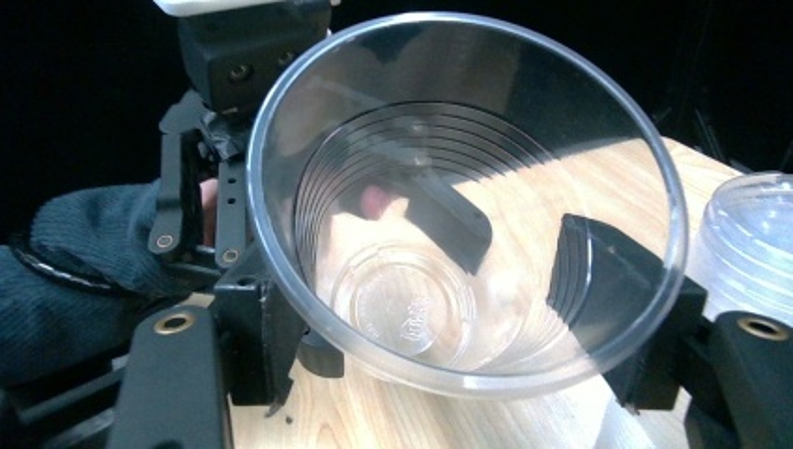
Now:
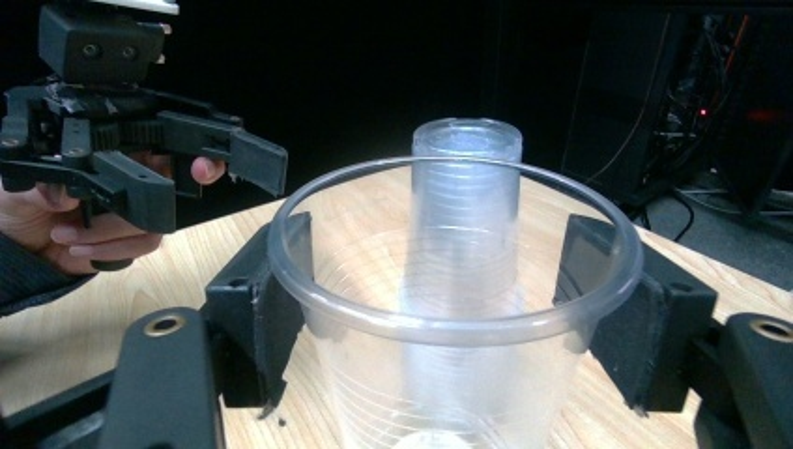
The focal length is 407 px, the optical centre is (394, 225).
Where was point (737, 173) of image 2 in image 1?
out of view
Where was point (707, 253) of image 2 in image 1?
out of view
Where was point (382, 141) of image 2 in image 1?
hidden
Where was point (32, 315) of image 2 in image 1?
hidden
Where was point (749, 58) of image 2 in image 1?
out of view
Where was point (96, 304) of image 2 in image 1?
hidden
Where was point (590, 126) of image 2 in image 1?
out of view
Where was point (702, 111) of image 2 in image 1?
out of view
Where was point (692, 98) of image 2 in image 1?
out of view
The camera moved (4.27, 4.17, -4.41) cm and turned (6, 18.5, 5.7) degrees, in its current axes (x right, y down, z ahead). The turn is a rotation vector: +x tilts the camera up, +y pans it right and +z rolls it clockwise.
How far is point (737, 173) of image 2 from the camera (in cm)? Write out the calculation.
In image 1: out of view, so can't triangulate
Depth ~ 146.5 cm
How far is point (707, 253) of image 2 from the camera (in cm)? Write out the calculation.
In image 1: out of view, so can't triangulate
Depth ~ 134.8 cm
